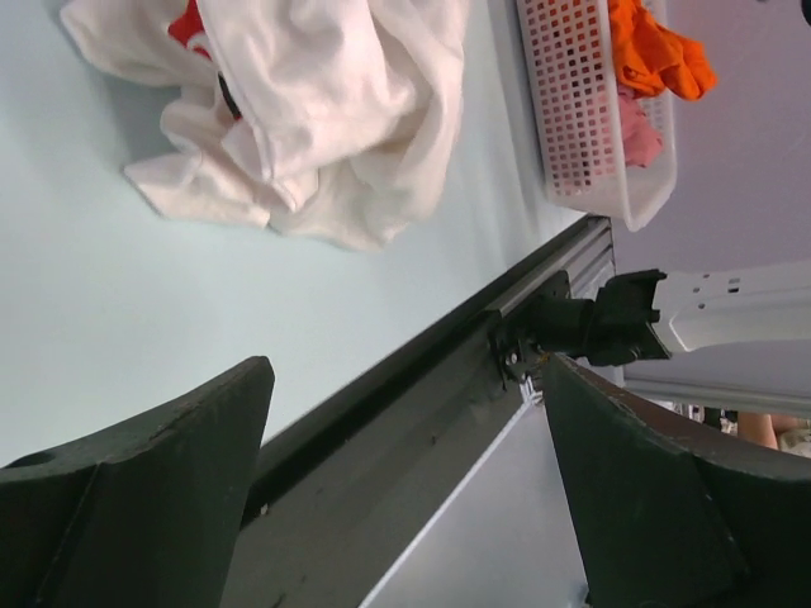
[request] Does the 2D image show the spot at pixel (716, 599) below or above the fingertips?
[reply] Below.
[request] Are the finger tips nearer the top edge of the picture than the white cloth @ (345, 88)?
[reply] No.
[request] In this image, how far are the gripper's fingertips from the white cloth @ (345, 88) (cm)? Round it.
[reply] 11 cm.
